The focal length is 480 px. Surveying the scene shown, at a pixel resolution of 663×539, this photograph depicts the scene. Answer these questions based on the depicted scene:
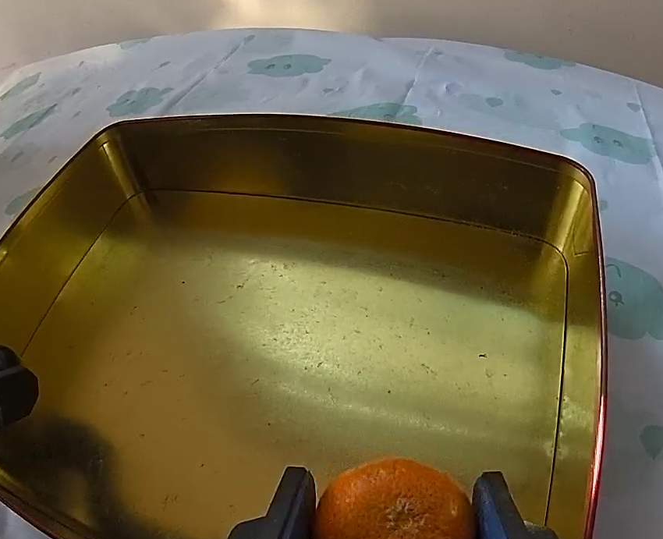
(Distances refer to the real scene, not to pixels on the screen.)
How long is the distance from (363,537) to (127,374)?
0.429ft

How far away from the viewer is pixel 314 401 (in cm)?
16.5

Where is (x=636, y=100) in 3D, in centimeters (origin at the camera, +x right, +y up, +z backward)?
(22.4, 14.3, -30.1)

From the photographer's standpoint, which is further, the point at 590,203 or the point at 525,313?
the point at 525,313

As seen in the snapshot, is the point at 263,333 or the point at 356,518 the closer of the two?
the point at 356,518

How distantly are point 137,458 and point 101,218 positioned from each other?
140mm

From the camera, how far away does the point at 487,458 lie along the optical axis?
0.469 ft

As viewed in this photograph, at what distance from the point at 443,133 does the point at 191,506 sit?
0.548ft

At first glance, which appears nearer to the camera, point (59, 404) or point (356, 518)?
point (356, 518)

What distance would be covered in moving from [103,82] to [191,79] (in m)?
0.12

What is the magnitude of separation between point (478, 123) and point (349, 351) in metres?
0.18

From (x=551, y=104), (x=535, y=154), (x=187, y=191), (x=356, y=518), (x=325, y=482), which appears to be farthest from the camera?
(x=551, y=104)

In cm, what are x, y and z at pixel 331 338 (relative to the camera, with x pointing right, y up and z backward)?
(0.0, -2.6, -18.3)

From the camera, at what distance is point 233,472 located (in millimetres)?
150

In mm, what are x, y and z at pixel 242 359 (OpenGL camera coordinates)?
(-35, -34, -181)

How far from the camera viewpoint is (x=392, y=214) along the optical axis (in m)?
0.22

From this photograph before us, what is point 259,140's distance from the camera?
21.6 cm

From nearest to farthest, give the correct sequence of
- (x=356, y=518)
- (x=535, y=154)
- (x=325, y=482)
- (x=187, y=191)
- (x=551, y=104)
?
(x=356, y=518), (x=325, y=482), (x=535, y=154), (x=187, y=191), (x=551, y=104)

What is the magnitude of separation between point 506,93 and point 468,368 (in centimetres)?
22.4

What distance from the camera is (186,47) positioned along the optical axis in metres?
0.43

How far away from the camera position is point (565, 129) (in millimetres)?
272

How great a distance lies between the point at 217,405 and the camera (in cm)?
16.9

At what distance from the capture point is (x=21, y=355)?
197 mm
